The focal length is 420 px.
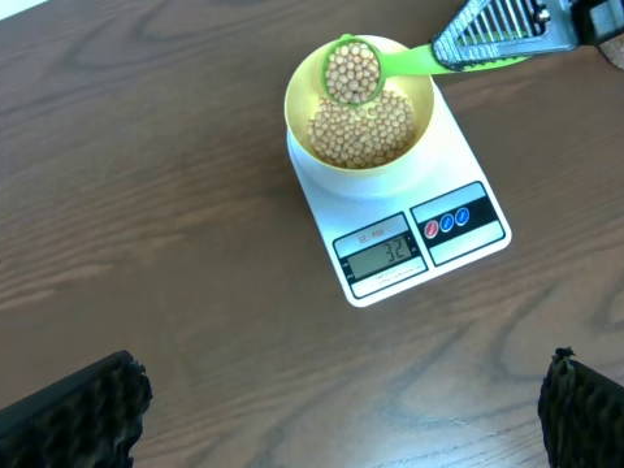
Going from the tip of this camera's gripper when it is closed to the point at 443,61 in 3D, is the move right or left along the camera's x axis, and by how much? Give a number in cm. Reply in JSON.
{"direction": "right", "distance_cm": 7.4}

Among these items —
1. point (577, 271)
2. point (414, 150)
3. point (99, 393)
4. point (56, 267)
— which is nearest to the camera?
point (99, 393)

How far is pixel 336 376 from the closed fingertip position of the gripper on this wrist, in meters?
0.275

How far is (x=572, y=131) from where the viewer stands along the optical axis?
37.5 centimetres

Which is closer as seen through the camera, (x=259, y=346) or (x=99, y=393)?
(x=99, y=393)

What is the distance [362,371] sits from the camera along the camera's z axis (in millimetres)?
353

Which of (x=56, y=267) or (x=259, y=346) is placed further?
(x=56, y=267)

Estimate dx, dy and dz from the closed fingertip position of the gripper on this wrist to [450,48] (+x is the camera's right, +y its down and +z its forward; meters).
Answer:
(0.077, -0.147, 0.155)

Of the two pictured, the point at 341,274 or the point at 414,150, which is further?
the point at 341,274

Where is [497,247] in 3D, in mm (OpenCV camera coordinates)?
(158, 12, 347)

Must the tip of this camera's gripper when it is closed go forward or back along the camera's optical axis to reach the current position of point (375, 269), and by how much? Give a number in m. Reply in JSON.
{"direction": "forward", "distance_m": 0.262}

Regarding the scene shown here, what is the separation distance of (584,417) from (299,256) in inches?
12.37

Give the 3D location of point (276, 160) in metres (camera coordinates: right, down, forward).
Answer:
(-0.034, -0.072, 0.418)

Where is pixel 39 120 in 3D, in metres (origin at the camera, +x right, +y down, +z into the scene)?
(-0.292, -0.123, 0.478)

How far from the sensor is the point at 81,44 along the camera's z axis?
49.7cm

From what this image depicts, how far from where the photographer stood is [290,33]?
1.495 ft

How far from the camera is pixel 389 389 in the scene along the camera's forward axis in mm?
346

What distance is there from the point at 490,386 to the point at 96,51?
0.532 metres

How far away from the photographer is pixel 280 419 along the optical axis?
1.164ft

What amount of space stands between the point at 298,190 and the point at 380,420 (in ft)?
0.708

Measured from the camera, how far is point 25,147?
472 millimetres

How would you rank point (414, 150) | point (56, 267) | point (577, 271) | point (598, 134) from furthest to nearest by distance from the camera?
point (56, 267) → point (598, 134) → point (577, 271) → point (414, 150)

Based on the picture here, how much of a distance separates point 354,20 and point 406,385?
37.0 centimetres

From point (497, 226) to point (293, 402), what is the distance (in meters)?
0.228

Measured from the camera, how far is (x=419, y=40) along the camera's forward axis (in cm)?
42.7

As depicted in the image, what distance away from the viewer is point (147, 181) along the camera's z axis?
0.436 m

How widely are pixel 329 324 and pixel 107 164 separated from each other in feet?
0.923
